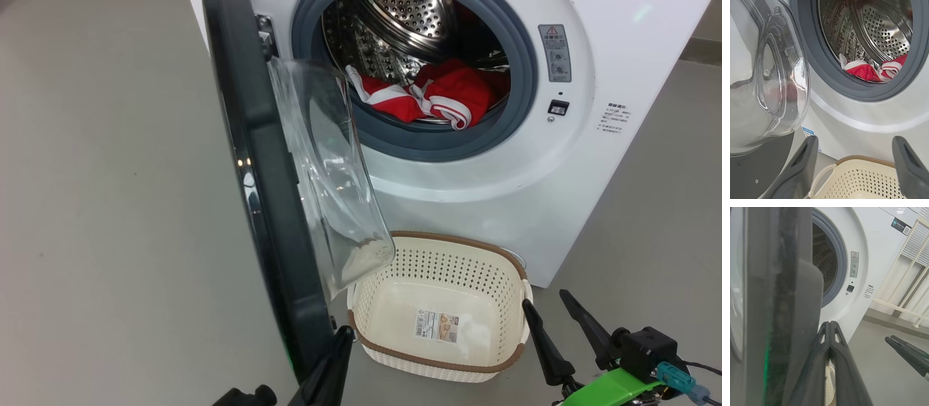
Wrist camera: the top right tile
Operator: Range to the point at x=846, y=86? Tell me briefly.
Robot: The point at x=846, y=86 appears at a camera distance of 18.6 in.
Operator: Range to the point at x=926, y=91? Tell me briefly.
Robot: The point at x=926, y=91 appears at a camera distance of 12.8 in.
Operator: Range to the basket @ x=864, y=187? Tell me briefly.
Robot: The basket @ x=864, y=187 appears at a camera distance of 21.2 in.
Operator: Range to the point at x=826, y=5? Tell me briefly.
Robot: The point at x=826, y=5 appears at a camera distance of 20.9 in.
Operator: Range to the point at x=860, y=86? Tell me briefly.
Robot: The point at x=860, y=86 appears at a camera distance of 18.2 in.
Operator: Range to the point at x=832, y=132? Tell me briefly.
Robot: The point at x=832, y=132 appears at a camera distance of 23.3 in.
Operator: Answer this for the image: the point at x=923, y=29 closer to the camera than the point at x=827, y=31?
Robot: yes
